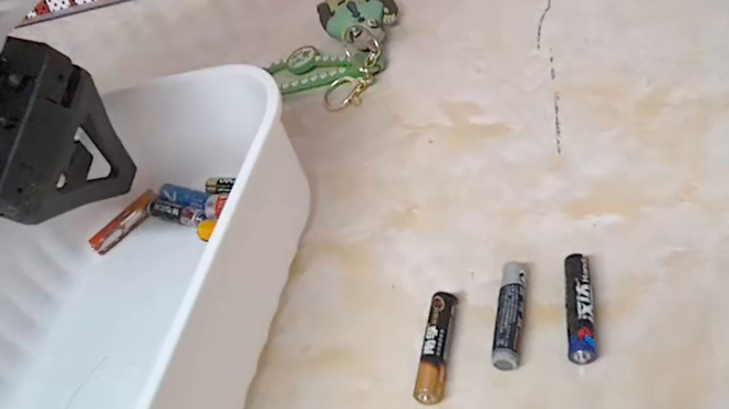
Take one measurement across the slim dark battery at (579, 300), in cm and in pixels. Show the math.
Real size ≈ 4.3 cm
Edge pixels: (576, 253), (584, 363)
Size in pixels = sqrt((584 - 576)^2 + (363 - 253)^2) = 110 px
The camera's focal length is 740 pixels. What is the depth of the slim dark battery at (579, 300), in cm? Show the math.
Depth = focal length * real size / size in pixels = 740 * 4.3 / 110 = 28.9 cm
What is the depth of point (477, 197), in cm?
34.9
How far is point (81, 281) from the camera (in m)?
0.404
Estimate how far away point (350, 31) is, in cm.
46.3
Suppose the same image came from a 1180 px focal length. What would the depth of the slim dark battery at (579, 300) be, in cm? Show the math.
Depth = focal length * real size / size in pixels = 1180 * 4.3 / 110 = 46.1 cm
